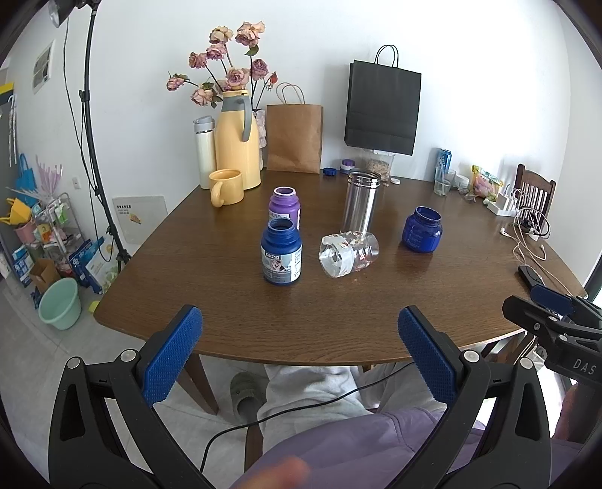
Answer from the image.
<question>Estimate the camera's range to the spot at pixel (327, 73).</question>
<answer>69.4 centimetres</answer>
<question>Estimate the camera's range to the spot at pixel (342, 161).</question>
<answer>86.5 centimetres</answer>
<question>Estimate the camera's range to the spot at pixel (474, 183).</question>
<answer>82.2 centimetres</answer>
